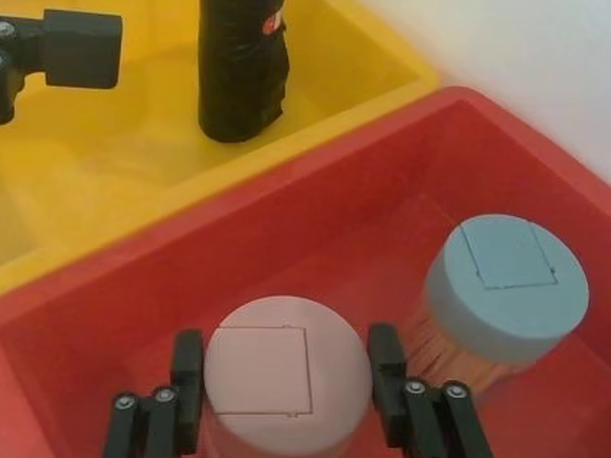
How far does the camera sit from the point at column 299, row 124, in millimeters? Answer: 322 millimeters
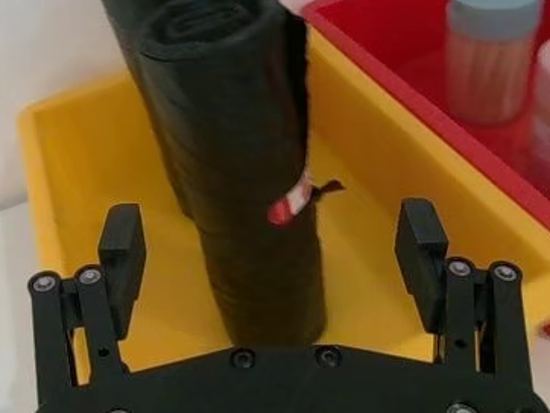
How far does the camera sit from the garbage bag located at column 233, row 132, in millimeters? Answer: 192 millimeters
